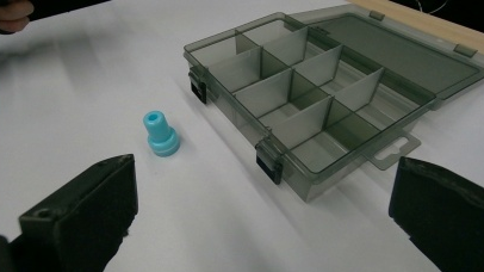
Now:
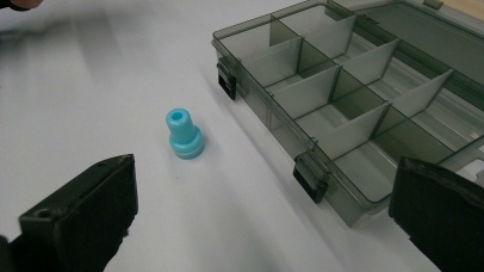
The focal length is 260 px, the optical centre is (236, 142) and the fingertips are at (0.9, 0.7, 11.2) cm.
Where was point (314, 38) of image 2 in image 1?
[272, 47]
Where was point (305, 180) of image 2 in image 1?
[265, 164]
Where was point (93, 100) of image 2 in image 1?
[77, 111]
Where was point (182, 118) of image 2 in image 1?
[158, 118]
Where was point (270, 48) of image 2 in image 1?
[233, 57]
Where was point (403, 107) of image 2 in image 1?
[347, 101]
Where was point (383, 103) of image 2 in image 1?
[326, 96]
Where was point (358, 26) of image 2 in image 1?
[310, 36]
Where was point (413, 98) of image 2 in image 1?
[353, 92]
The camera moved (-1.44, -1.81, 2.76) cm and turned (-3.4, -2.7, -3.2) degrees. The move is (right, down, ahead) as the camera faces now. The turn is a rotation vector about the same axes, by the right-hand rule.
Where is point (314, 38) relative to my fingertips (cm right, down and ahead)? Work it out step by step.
In image 1: (272, 47)
Lens distortion: small
Without the rotation = (272, 47) rotated by (3.4, 2.7, 3.2) degrees = (291, 31)
Parallax in x = 291 - 314 = -23 px
Pixels from centre = 291 - 236 = 55 px
Depth = (focal length * move right - pixels from centre * move ahead) / parallax = (260 * (-1.44) - 55 * 2.76) / (-23) = (-374.4 - 151.8) / (-23) = -526.2 / (-23) = 22.9 cm
Right of the camera = (x - centre x) * depth / focal length = (314 - 236) * 22.9 / 260 = 6.9 cm
Down from the camera = (y - centre y) * depth / focal length = (38 - 142) * 22.9 / 260 = -9.2 cm
Offset = (right, down, depth) - fingertips = (6.9, -9.2, 22.9) - (0.9, 0.7, 11.2) = (6.0, -9.9, 11.7) cm
Is that point where the fingertips would close? no
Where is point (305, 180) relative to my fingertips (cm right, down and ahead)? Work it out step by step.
In image 1: (265, 164)
Lens distortion: small
Without the rotation = (265, 164) rotated by (3.4, 2.7, 3.2) degrees = (277, 151)
Parallax in y = 151 - 180 = -29 px
Pixels from centre = 151 - 142 = 9 px
Depth = (focal length * move down - pixels from centre * move ahead) / parallax = (260 * (-1.81) - 9 * 2.76) / (-29) = (-470.6 - 24.84) / (-29) = -495.44 / (-29) = 17.1 cm
Right of the camera = (x - centre x) * depth / focal length = (305 - 236) * 17.1 / 260 = 4.5 cm
Down from the camera = (y - centre y) * depth / focal length = (180 - 142) * 17.1 / 260 = 2.5 cm
Offset = (right, down, depth) - fingertips = (4.5, 2.5, 17.1) - (0.9, 0.7, 11.2) = (3.6, 1.8, 5.9) cm
Is that point where the fingertips would close? no
